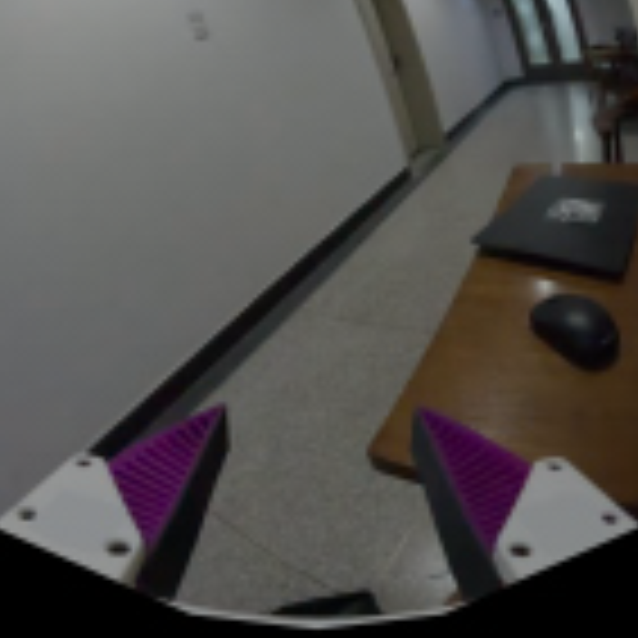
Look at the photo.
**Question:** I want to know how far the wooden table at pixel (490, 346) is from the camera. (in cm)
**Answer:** 38.4

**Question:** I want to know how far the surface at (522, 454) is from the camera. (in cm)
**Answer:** 27.4

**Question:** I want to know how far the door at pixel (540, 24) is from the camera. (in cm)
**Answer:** 444.9

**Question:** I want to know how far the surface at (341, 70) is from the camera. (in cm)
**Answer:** 224.7

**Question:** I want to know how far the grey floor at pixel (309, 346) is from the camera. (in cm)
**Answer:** 180.9

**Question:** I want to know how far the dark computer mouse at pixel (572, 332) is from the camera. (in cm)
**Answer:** 31.9

